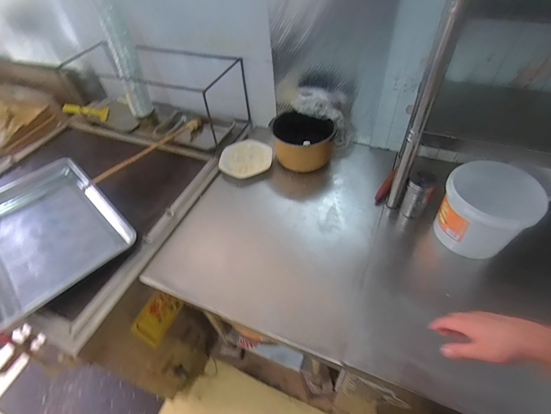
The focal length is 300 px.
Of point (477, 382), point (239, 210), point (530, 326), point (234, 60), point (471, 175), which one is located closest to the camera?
point (530, 326)

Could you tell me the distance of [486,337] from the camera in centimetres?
45.6

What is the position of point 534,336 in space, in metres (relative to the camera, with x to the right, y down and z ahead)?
(0.356, 0.178, 0.411)

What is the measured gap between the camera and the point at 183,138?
117.8 centimetres

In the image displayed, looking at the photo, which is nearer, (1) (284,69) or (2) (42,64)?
(1) (284,69)

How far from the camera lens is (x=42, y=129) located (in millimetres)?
1302

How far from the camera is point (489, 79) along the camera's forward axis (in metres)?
0.734

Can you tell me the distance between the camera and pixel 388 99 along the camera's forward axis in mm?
944

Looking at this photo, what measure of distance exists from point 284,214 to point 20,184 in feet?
3.358

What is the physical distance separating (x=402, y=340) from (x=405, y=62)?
0.723 m

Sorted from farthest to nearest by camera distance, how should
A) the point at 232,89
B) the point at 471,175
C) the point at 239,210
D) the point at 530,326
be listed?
1. the point at 232,89
2. the point at 239,210
3. the point at 471,175
4. the point at 530,326

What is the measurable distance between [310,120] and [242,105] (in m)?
0.339

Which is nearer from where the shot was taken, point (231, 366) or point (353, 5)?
point (353, 5)

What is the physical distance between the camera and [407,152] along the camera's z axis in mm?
784

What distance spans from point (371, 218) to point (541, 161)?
420 mm

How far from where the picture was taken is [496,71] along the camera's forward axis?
697 millimetres

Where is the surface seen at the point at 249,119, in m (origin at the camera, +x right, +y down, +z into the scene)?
(-0.111, -0.369, 1.259)

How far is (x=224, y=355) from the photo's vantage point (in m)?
1.472

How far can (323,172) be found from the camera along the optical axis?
3.488ft

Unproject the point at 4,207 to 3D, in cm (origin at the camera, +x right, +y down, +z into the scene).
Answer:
(-96.7, 0.2, 106.4)

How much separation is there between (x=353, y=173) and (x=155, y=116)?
0.823 meters

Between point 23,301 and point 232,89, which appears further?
point 232,89

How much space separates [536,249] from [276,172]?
823 mm
